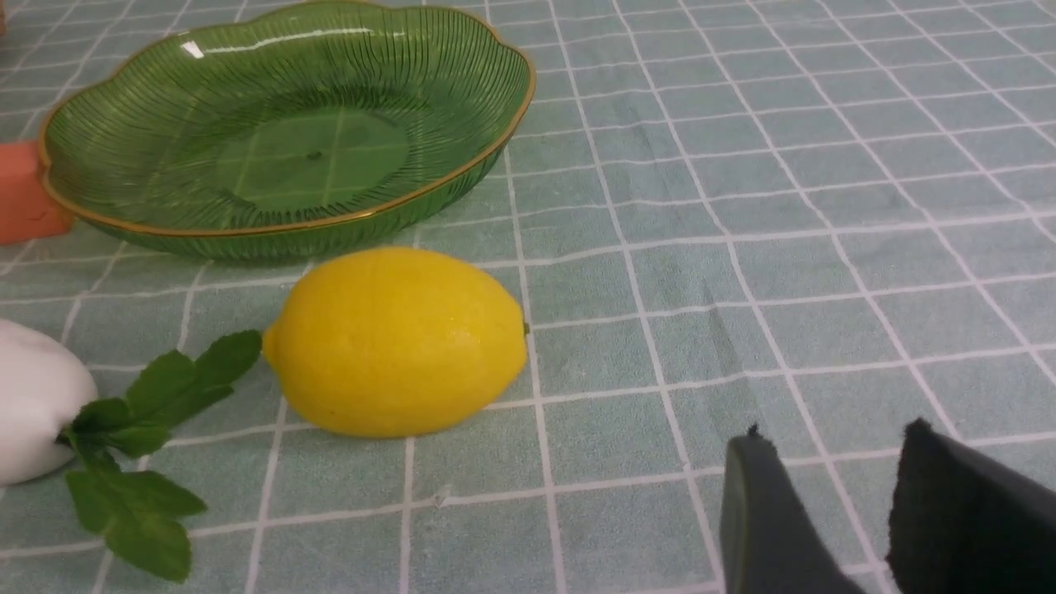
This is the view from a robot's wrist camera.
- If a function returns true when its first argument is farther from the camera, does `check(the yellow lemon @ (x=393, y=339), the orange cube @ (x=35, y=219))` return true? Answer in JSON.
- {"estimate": "no"}
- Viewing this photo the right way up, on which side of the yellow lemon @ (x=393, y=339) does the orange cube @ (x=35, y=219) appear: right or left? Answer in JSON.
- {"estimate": "left"}
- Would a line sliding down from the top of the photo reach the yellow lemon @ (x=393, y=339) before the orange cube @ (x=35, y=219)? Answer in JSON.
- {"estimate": "no"}
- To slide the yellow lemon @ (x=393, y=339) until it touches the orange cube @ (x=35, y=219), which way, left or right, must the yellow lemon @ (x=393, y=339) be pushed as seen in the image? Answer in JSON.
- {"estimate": "left"}
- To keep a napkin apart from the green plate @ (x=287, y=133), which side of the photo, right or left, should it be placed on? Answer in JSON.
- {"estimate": "right"}
